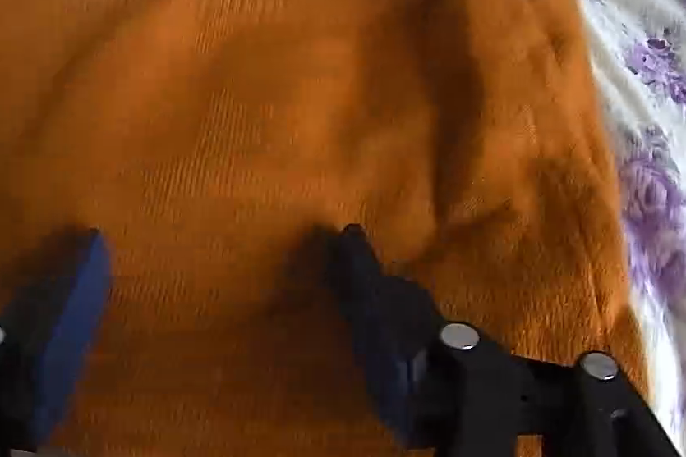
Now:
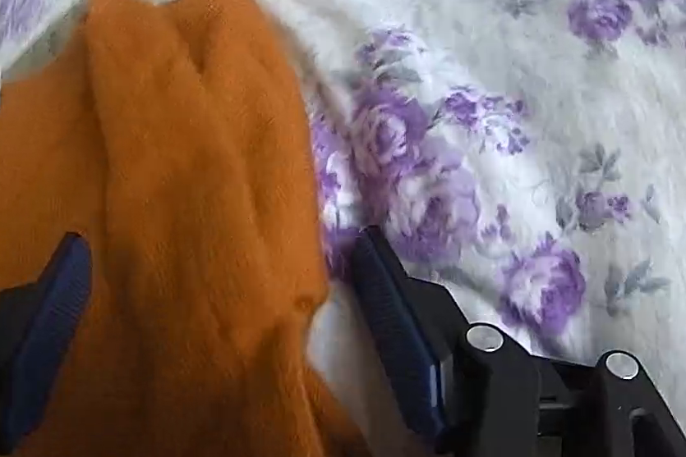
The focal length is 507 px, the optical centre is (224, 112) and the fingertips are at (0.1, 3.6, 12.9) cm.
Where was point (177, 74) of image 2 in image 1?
[549, 68]
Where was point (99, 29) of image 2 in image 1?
out of view
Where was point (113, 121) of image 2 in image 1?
[487, 72]
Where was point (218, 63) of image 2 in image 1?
[571, 77]
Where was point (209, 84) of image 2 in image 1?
[567, 88]
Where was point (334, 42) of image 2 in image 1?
[623, 112]
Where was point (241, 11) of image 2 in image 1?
[581, 44]
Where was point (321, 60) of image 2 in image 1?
[613, 111]
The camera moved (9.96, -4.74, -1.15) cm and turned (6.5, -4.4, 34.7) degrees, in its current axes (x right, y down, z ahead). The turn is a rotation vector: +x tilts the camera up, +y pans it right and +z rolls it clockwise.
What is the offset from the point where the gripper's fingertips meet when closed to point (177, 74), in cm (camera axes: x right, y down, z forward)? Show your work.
Same point in image 1: (549, 68)
Lens distortion: too large to triangulate
Depth ≈ 13.8 cm
Right of the camera = (x - centre x) * depth / focal length = (177 - 224) * 13.8 / 507 = -1.3 cm
Down from the camera = (y - centre y) * depth / focal length = (74 - 112) * 13.8 / 507 = -1.0 cm
From the fingertips = (right, down, depth) - fingertips = (-1.3, -1.0, 13.8) - (0.1, 3.6, 12.9) = (-1.4, -4.6, 0.9) cm
Between the fingers? no
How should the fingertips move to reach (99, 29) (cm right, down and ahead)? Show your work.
Same point in image 1: out of view, so can't triangulate
Depth ≈ 16.2 cm
Right of the camera = (x - centre x) * depth / focal length = (99 - 224) * 16.2 / 507 = -4.0 cm
Down from the camera = (y - centre y) * depth / focal length = (29 - 112) * 16.2 / 507 = -2.7 cm
From the fingertips = (right, down, depth) - fingertips = (-4.0, -2.7, 16.2) - (0.1, 3.6, 12.9) = (-4.1, -6.3, 3.3) cm
Between the fingers? no
